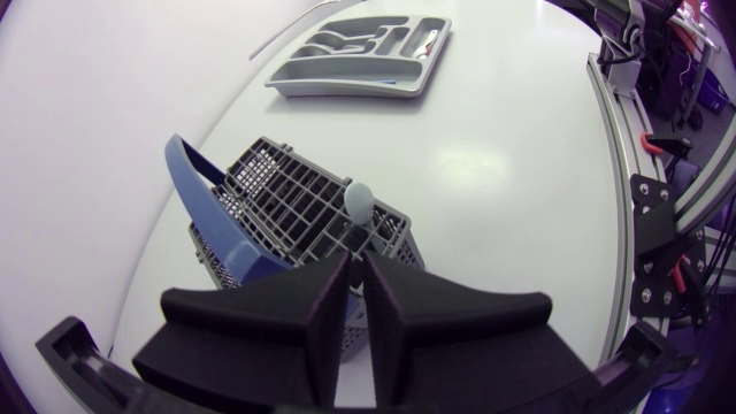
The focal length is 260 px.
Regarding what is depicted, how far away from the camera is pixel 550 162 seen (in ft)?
0.875

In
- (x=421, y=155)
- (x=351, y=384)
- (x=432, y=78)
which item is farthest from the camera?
(x=432, y=78)

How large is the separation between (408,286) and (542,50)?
0.561 meters

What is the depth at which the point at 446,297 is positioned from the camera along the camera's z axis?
5.1 cm

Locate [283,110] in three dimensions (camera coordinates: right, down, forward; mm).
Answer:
(-162, -168, 539)

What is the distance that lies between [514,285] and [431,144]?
21.5 centimetres

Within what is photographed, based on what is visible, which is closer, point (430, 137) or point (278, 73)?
point (430, 137)

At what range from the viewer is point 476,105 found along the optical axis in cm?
35.7

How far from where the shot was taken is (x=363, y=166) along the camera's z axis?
0.372m

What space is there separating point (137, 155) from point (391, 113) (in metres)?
0.600

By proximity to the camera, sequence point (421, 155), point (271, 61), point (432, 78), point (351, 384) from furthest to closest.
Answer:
point (271, 61), point (432, 78), point (421, 155), point (351, 384)

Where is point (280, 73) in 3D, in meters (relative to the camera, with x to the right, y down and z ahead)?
(-0.180, -0.268, 0.550)

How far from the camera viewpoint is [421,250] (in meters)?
0.279

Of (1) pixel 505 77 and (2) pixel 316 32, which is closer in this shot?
(1) pixel 505 77

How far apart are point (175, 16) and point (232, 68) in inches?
10.13

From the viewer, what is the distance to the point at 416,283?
63 mm

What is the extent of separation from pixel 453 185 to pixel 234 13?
31.04 inches

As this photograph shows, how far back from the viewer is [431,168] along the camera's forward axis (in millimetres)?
329

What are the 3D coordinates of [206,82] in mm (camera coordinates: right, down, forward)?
(-424, -297, 602)

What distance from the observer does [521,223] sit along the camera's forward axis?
248 mm

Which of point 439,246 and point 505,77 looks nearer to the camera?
point 439,246

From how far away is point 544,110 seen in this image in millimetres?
305

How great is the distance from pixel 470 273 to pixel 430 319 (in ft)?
0.793
